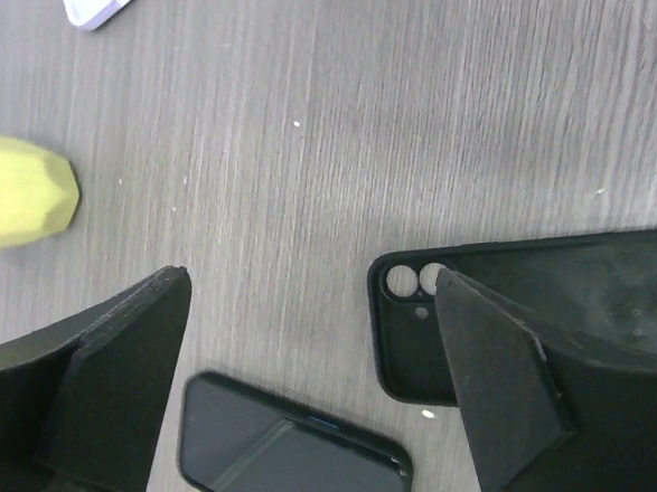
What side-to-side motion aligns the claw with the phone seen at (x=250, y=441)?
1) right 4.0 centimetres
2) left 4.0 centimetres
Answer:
2)
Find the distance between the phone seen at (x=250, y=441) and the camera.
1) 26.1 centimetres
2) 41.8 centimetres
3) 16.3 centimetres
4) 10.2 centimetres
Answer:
1)
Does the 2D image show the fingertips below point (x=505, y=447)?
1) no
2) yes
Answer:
1)
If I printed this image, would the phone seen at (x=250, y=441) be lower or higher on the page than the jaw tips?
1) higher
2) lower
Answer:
2)
